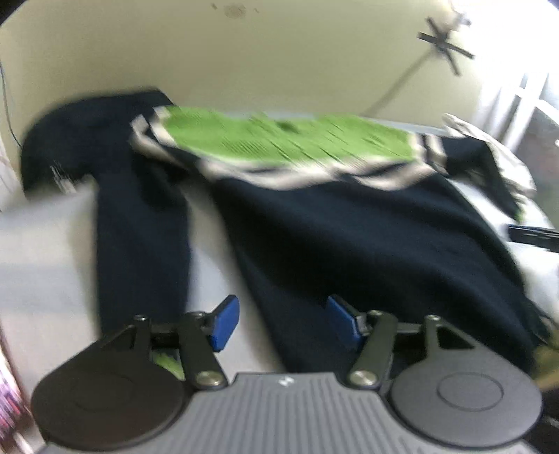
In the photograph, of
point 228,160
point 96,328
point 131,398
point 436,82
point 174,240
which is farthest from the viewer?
point 436,82

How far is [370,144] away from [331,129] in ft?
0.232

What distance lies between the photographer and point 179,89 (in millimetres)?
402

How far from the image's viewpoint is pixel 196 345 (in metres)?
0.077

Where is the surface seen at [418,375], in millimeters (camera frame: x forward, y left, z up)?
(57, -36, -36)

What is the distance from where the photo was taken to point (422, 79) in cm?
48.0

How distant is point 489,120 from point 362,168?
660 mm

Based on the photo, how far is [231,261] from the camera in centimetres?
22.1

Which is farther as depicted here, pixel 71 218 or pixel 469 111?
pixel 469 111

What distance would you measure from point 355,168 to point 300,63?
10.55 inches

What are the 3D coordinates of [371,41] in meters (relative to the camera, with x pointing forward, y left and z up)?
(0.400, -0.178, 0.411)

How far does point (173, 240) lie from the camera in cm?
22.0

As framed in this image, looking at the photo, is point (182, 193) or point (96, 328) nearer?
point (96, 328)

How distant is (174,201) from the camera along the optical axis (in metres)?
0.241

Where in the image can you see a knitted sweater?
(349,223)

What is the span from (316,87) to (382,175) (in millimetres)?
278

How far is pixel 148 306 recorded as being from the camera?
17.7cm

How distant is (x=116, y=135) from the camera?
29.2cm
